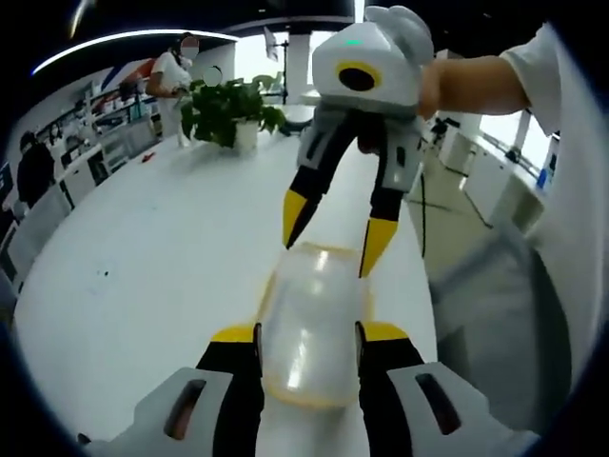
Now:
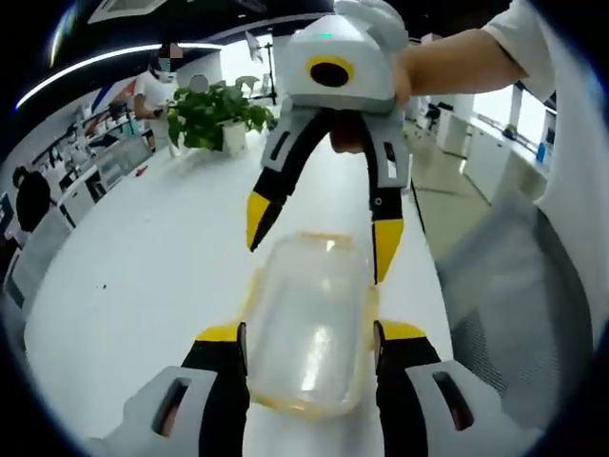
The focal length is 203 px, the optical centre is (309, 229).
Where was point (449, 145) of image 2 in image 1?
[452, 161]
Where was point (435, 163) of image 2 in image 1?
[436, 177]
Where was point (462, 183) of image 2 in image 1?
[461, 200]
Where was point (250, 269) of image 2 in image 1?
[264, 272]
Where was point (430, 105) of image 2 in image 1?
[437, 119]
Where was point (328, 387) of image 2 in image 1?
[330, 386]
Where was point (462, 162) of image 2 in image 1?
[463, 179]
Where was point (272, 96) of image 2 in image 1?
[283, 95]
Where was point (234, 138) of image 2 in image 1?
[247, 136]
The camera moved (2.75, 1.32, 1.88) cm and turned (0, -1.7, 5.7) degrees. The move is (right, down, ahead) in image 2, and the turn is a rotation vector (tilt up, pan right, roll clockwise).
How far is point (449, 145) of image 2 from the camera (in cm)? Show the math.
Same point in image 1: (452, 161)
Lens distortion: too large to triangulate
Estimated depth: about 264.4 cm
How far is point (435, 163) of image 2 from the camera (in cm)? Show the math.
Same point in image 1: (436, 177)
Lens distortion: too large to triangulate
Estimated depth: about 244.2 cm
